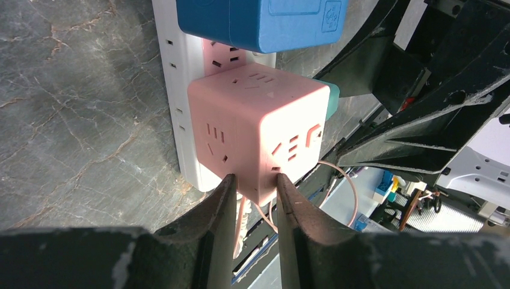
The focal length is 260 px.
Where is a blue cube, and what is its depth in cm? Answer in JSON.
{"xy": [266, 26], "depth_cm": 9.5}
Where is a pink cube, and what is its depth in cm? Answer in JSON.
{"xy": [259, 105], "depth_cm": 12.4}
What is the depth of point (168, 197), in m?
0.213
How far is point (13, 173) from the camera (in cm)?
13.0
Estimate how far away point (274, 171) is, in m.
0.139
